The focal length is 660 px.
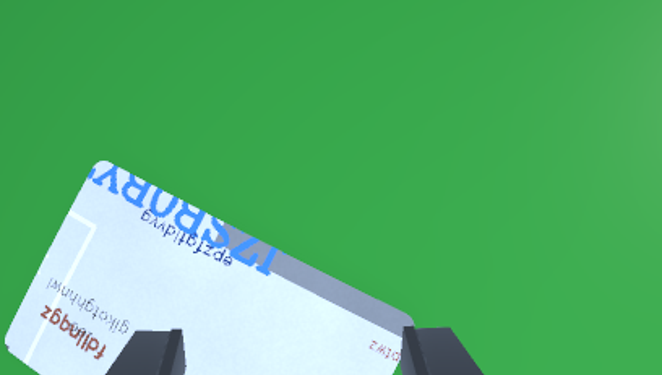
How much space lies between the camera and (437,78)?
150mm

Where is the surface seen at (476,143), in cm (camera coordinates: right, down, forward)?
(3.3, -1.0, 14.5)

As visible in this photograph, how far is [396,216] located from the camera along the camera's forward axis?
0.14m

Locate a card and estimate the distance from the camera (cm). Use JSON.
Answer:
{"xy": [245, 340], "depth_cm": 14.0}

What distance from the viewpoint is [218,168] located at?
0.15 meters

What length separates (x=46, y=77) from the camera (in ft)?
0.54

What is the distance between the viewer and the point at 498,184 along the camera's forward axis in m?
0.14

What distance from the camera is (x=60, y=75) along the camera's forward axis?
0.16 m

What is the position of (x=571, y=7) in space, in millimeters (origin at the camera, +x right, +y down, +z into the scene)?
(60, -44, 150)

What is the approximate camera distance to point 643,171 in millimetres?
139

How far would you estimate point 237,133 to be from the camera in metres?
0.15
